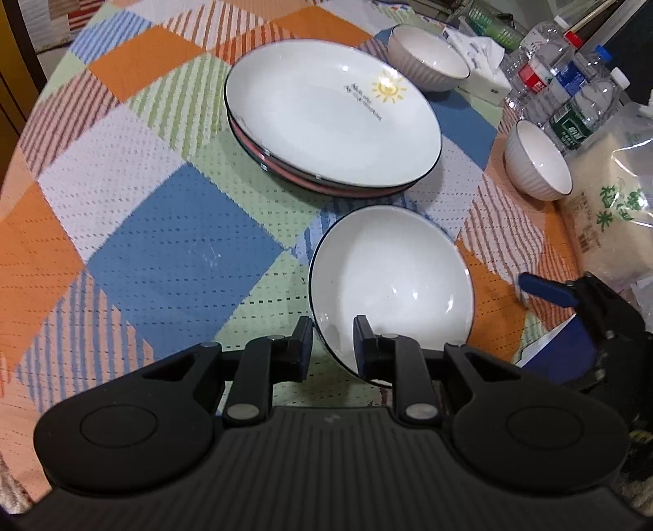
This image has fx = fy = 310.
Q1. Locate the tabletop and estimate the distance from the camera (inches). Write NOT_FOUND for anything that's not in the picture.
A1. (176,245), 8.4 in

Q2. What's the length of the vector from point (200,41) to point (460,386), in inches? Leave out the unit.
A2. 17.2

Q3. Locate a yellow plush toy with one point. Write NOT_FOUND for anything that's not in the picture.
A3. NOT_FOUND

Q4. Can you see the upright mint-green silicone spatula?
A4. nope

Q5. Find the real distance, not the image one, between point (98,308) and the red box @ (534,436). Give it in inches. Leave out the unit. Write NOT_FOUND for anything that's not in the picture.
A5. NOT_FOUND

